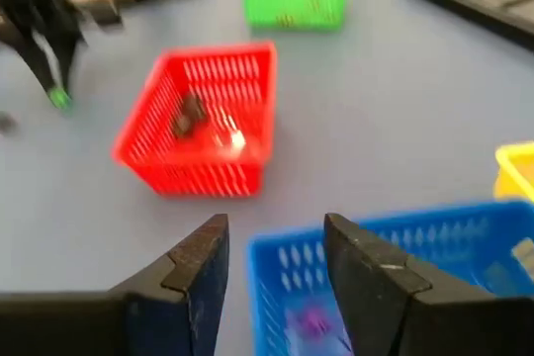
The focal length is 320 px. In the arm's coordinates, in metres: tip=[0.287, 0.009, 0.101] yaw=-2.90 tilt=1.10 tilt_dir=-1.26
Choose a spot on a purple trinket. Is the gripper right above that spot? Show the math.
Purple trinket: pixel (311, 319)
Going straight down, the gripper lands at: (289, 333)
Offset right in the picture ≈ 0.014 m
Offset up in the picture ≈ 0.007 m
Picture right, in the arm's axes = (cos(yaw), sin(yaw)) = (cos(-2.90), sin(-2.90)) = (-0.971, -0.239)
Picture up, in the arm's axes = (-sin(yaw), cos(yaw)) = (0.239, -0.971)
Move = offset right · picture right + offset up · picture up = 0.014 · (-0.971, -0.239) + 0.007 · (0.239, -0.971) = (-0.012, -0.010) m
New position = tip + move = (0.287, 0.009) + (-0.012, -0.010) = (0.275, -0.001) m
Length of the move = √((-0.012)² + (-0.010)²) = 0.016 m
Lined up (within 0.02 m)? 0.016 < 0.02, so yes
